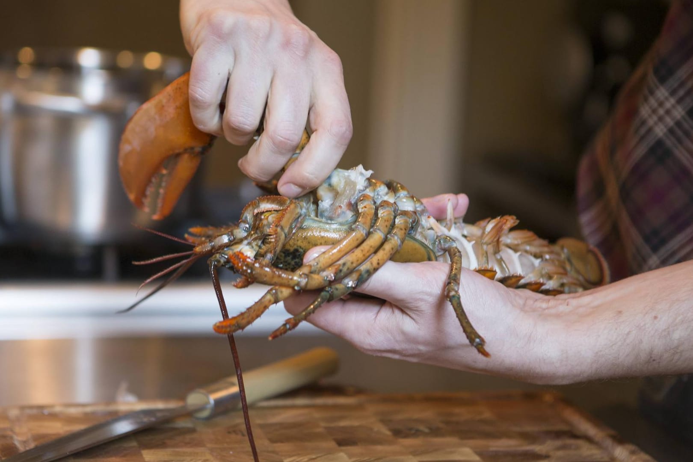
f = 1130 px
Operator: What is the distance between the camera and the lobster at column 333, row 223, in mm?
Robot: 707 millimetres
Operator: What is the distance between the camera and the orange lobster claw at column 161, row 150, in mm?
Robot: 759 millimetres
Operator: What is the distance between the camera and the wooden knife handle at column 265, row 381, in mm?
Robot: 790 millimetres
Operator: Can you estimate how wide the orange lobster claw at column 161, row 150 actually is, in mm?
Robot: 56 millimetres
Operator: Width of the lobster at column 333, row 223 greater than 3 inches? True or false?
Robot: True
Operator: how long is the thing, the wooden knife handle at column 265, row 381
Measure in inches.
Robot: 4.3 inches
